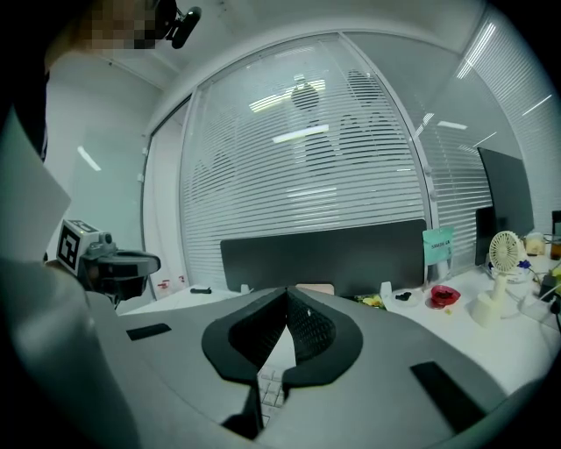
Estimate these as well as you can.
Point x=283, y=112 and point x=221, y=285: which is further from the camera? Point x=221, y=285
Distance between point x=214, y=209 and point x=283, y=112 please 62 centimeters
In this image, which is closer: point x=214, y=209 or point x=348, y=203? Point x=348, y=203
